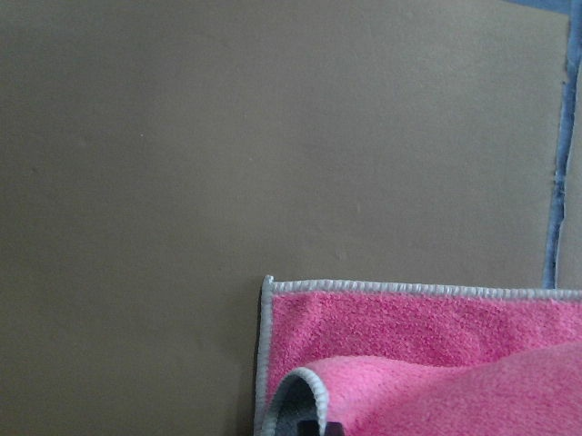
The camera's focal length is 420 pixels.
The distance between the lens and the surface at <555, 24> is 25.0 centimetres.
distance from the surface at <530, 379> to the surface at <432, 312> is roughly 5.4 centimetres
Between the surface at <50, 83> and the surface at <530, 379>, the object deeper in the scene is the surface at <50, 83>.
The depth of the surface at <544, 91> is 24.5 centimetres.
The range from the camera to the surface at <2, 262> is 21.3 centimetres.
